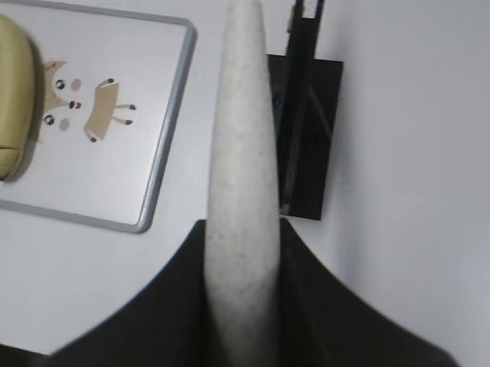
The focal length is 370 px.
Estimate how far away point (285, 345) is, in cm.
8.7
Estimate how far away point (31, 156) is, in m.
0.383
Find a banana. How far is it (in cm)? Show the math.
Position in the image: (17, 88)
Endpoints: (17, 27), (17, 169)
Apparent size = 169 - 27 = 142 px
Actual size ≈ 14.5 cm
Distance from the camera = focal length × actual size / apparent size = 370 × 14.5 / 142 = 37.8 cm
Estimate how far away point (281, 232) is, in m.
0.104
